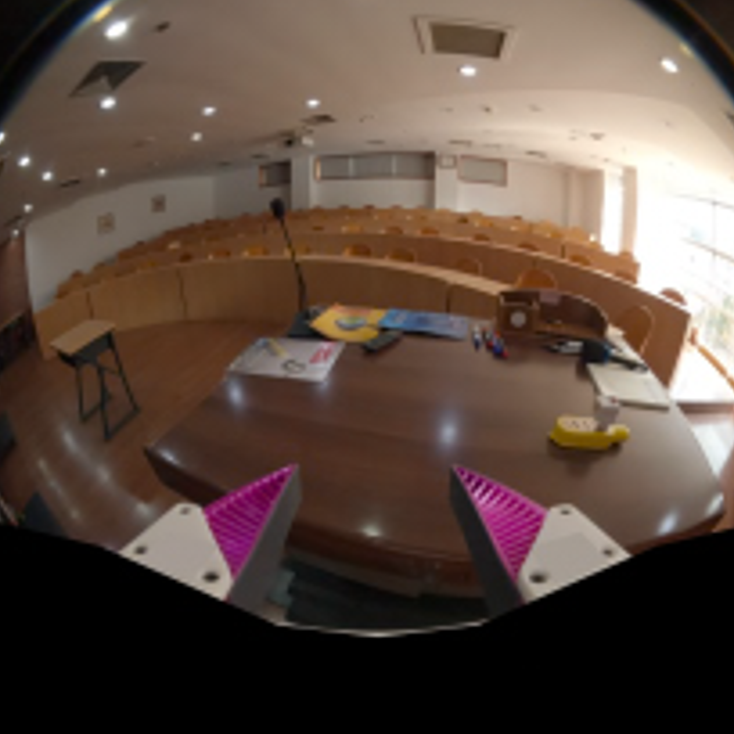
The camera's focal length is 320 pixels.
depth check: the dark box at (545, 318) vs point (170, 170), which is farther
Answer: Point (170, 170).
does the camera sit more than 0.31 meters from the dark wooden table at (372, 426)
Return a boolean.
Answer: True
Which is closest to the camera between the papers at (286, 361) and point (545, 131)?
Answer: The papers at (286, 361).
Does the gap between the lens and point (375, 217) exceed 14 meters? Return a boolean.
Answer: False
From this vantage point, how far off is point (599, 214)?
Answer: About 4.59 meters.
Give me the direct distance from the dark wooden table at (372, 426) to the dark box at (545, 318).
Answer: About 0.77 meters.
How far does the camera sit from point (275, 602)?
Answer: About 0.88 meters.
